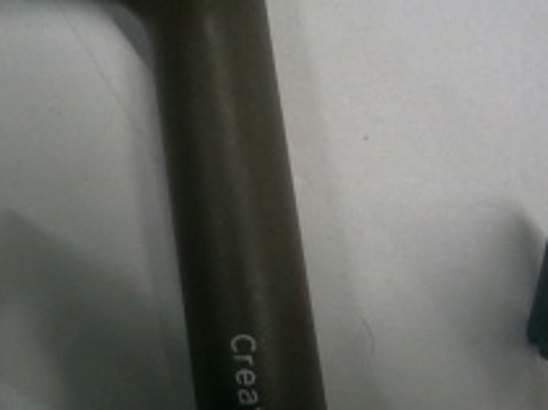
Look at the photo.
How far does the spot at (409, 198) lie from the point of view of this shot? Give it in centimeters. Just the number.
10.0

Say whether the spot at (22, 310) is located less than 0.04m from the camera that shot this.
no

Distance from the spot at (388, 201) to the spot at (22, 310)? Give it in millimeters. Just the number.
65

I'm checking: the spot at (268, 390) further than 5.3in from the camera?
no

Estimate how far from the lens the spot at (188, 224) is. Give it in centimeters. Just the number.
8.1

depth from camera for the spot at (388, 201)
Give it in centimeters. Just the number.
10.0

